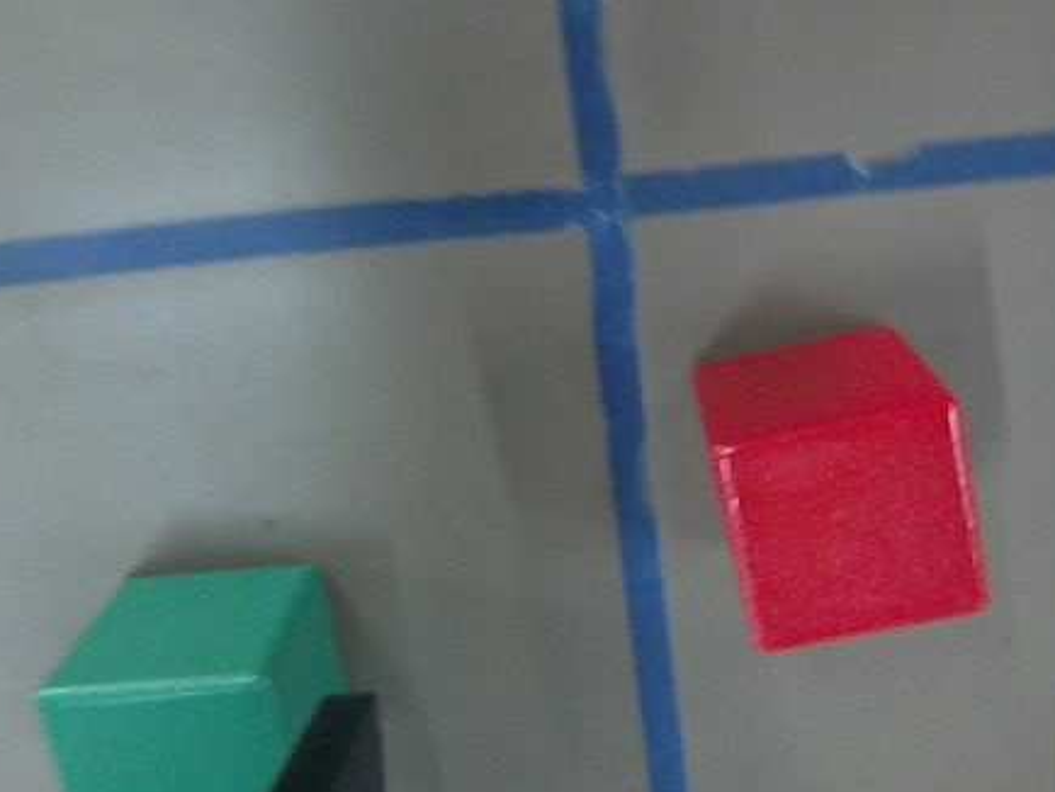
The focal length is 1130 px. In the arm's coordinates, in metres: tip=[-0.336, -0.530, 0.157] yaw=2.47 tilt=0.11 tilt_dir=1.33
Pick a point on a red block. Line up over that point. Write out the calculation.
Red block: pixel (835, 433)
Spot straight below the gripper: (660, 447)
Error right in the picture ~ 0.031 m
Error up in the picture ~ 0.019 m
Picture right, in the arm's axes = (cos(yaw), sin(yaw)) = (cos(2.47), sin(2.47)) = (-0.783, 0.622)
Picture up, in the arm's axes = (-sin(yaw), cos(yaw)) = (-0.622, -0.783)
Move = error right * picture right + error up * picture up = 0.031 * (-0.783, 0.622) + 0.019 * (-0.622, -0.783) = (-0.036, 0.004) m
New position = tip + move = (-0.336, -0.530) + (-0.036, 0.004) = (-0.372, -0.526) m
Distance to move = sqrt((-0.036)**2 + 0.004**2) = 0.036 m
Already lined up (within 0.02 m)? 0.036 >= 0.02, so no
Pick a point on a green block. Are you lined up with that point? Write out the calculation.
Green block: pixel (176, 708)
Spot straight below the gripper: (660, 447)
Error right in the picture ~ -0.104 m
Error up in the picture ~ -0.037 m
Picture right, in the arm's axes = (cos(yaw), sin(yaw)) = (cos(2.47), sin(2.47)) = (-0.783, 0.622)
Picture up, in the arm's axes = (-sin(yaw), cos(yaw)) = (-0.622, -0.783)
Move = error right * picture right + error up * picture up = -0.104 * (-0.783, 0.622) + (-0.037) * (-0.622, -0.783) = (0.104, -0.036) m
New position = tip + move = (-0.336, -0.530) + (0.104, -0.036) = (-0.232, -0.566) m
Distance to move = sqrt(0.104**2 + (-0.036)**2) = 0.110 m
Lined up (within 0.02 m)? 0.110 >= 0.02, so no
